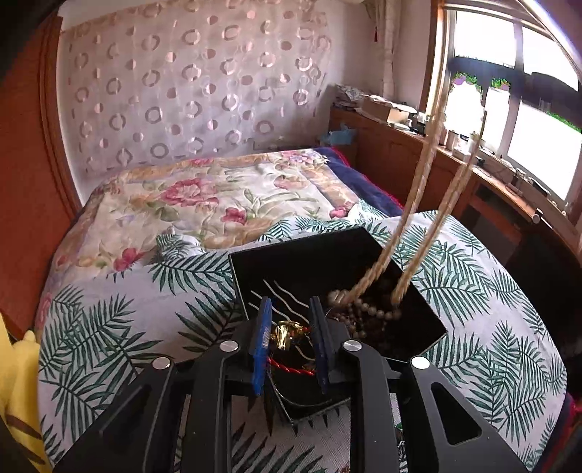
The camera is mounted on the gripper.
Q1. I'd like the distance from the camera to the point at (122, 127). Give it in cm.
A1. 121.3

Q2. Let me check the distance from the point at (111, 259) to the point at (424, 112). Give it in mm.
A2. 2183

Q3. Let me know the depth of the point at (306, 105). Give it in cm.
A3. 172.3

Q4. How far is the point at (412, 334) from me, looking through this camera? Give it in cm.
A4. 15.3

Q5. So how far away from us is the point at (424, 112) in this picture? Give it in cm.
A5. 135.1

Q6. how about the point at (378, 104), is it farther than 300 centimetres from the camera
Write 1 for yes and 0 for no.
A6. 0

